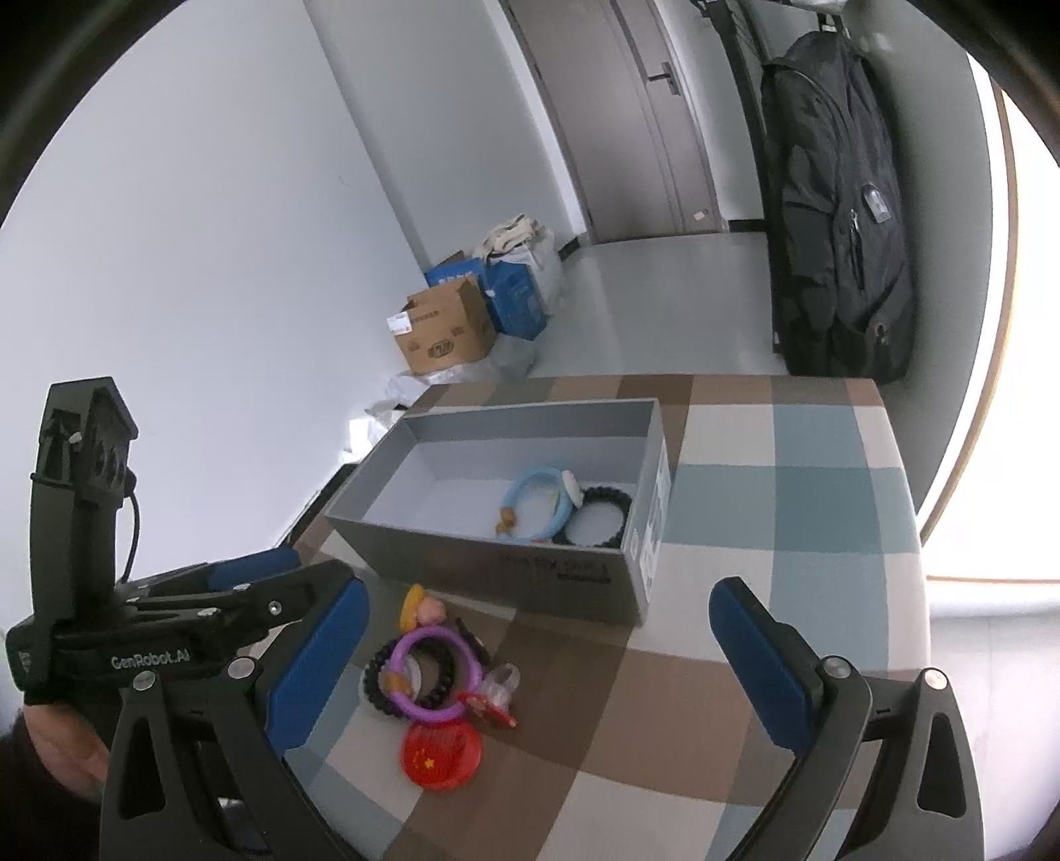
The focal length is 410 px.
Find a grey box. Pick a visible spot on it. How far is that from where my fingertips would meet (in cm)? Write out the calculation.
Where the fingertips would meet: at (544, 573), depth: about 12.9 cm
Grey box: at (417, 509), depth: about 29.1 cm
Ahead = object depth - fingertip depth = 29.1 - 12.9 = 16.2 cm
Right of the fingertips: about -9.2 cm
Down from the fingertips: about -0.1 cm
Distance = sqrt(ahead^2 + right^2 + down^2) = sqrt(16.2^2 + (-9.2)^2 + (-0.1)^2) = 18.6 cm
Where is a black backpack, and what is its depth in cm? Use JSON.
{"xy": [845, 300], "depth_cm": 31.2}
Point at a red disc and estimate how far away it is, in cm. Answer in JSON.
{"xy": [439, 754], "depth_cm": 14.8}
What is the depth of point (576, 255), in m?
2.24
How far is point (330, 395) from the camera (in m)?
1.06
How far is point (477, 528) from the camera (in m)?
0.26
